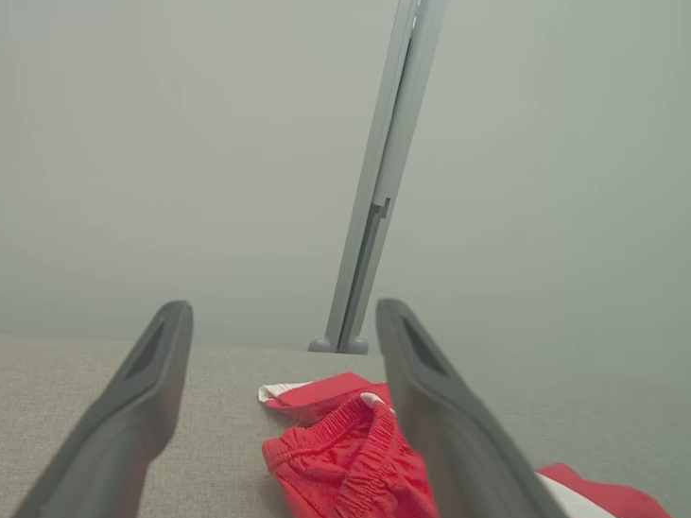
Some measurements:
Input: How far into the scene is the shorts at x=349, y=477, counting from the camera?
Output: The camera is 237 mm from the shorts at x=349, y=477.
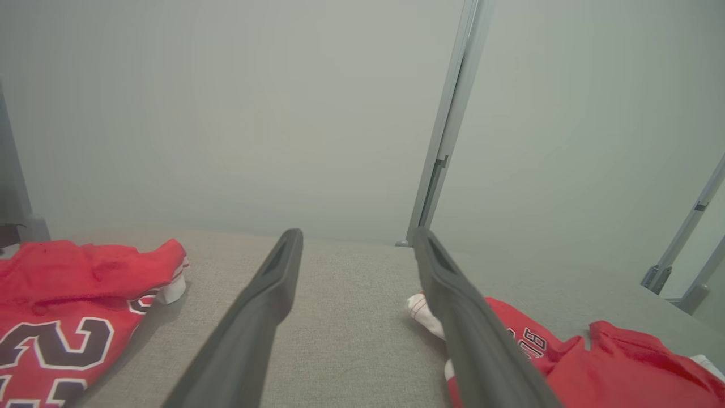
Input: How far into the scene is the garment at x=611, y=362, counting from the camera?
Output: The camera is 268 mm from the garment at x=611, y=362.
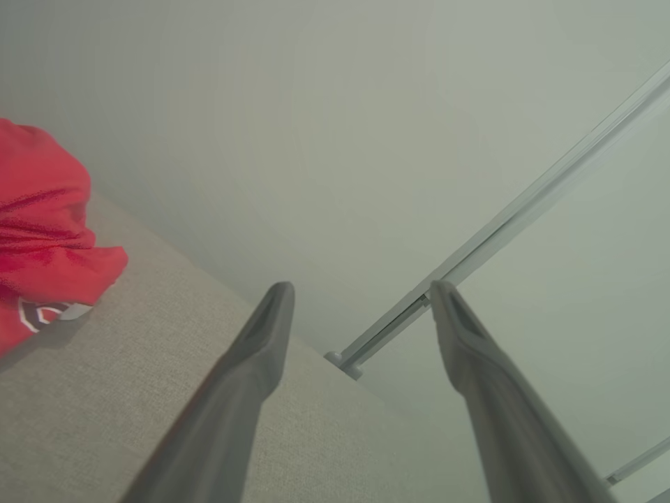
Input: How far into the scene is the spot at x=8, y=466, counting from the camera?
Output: The camera is 170 mm from the spot at x=8, y=466.
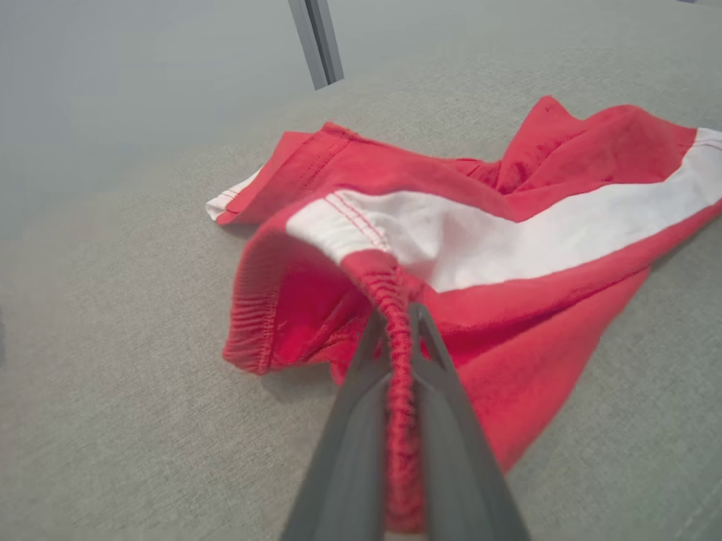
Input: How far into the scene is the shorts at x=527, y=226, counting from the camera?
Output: The camera is 173 mm from the shorts at x=527, y=226.
